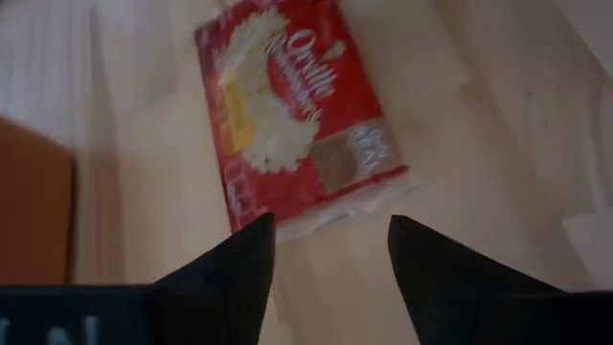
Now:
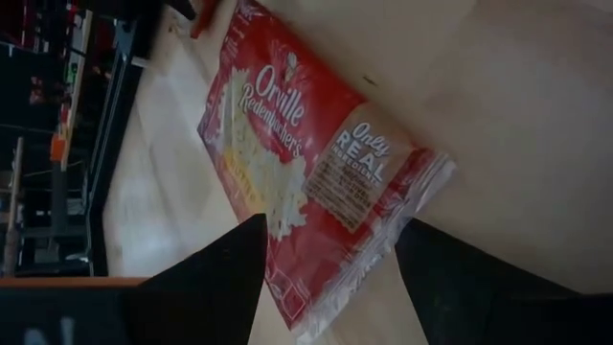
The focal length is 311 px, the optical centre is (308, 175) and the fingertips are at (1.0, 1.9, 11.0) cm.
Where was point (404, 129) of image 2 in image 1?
[396, 144]
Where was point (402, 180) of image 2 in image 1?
[382, 178]
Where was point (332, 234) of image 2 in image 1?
[312, 187]
